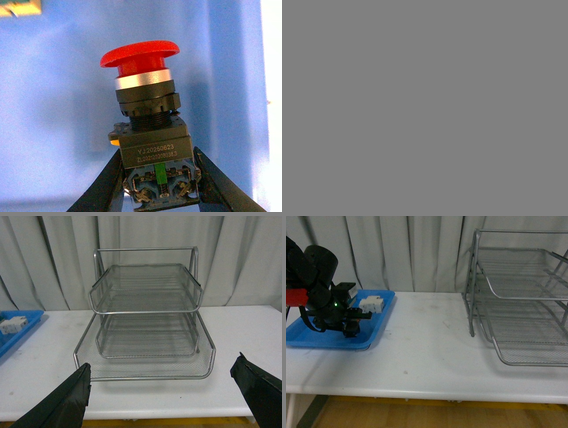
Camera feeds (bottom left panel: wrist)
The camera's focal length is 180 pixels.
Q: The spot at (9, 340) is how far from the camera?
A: 55.9 cm
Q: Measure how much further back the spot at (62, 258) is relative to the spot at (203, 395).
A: 24.3 cm
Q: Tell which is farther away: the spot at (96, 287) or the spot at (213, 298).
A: the spot at (213, 298)
